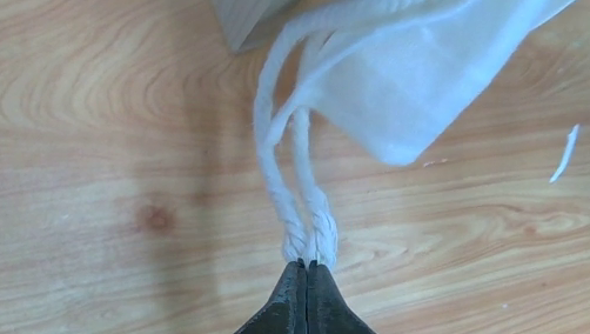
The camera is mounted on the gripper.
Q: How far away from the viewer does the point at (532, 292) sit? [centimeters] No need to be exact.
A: 26 centimetres
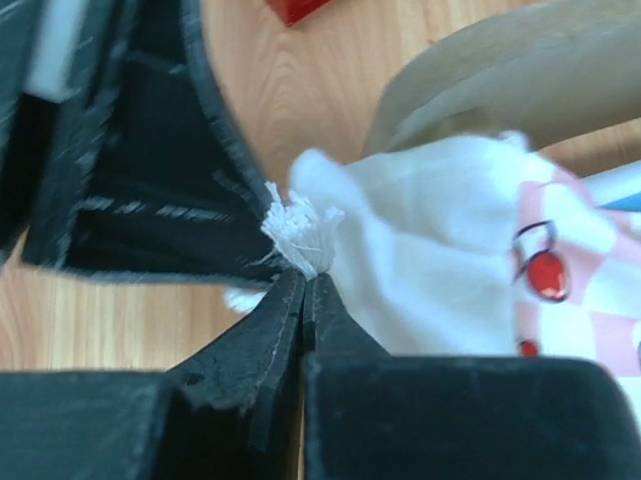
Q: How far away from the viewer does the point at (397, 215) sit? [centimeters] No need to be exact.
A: 16 centimetres
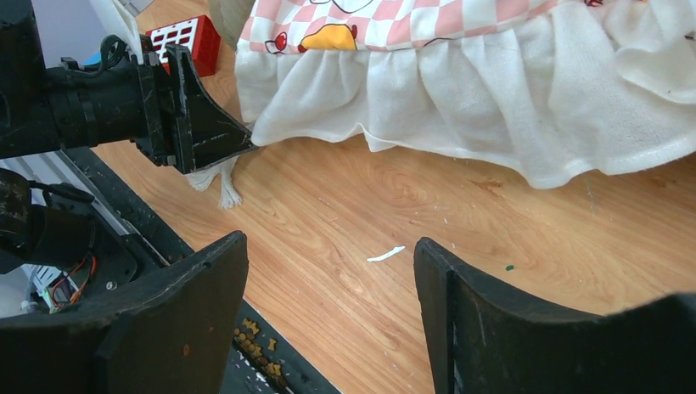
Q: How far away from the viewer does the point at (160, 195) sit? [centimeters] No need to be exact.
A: 41 centimetres
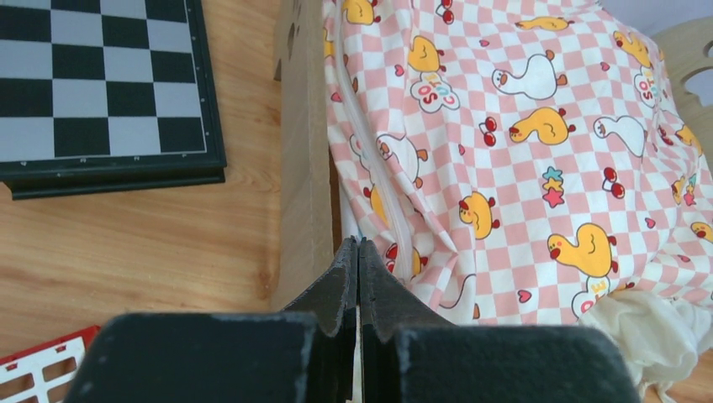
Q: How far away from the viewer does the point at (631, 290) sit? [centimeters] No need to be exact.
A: 30 centimetres
